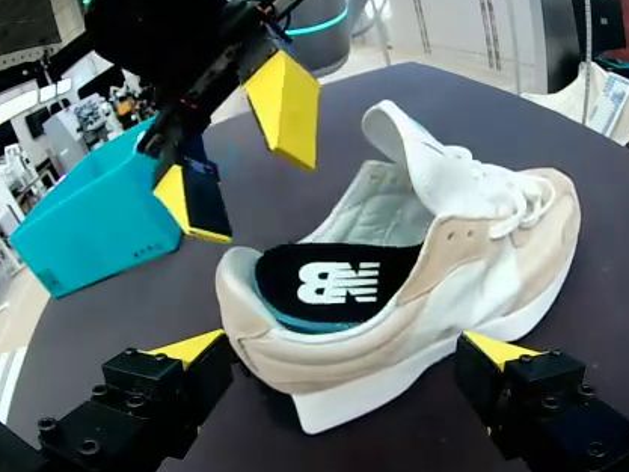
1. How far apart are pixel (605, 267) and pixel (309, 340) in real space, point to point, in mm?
250
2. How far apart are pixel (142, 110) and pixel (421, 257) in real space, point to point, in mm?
7856
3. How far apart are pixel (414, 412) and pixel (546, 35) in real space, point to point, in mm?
2012
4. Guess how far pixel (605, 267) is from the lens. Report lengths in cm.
18.5
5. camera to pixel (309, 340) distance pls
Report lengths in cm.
14.0
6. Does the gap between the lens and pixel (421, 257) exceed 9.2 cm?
yes
